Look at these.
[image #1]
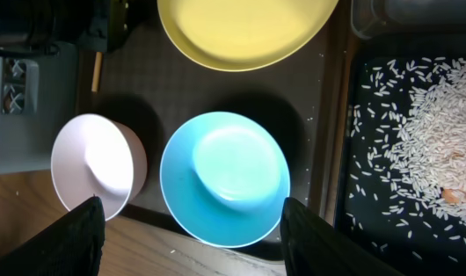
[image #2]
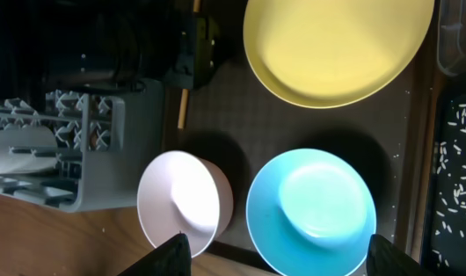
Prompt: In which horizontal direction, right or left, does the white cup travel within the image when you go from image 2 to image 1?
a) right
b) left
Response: b

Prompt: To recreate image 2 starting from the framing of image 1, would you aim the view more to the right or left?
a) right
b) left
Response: b

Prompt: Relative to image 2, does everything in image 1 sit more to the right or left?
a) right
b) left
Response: b

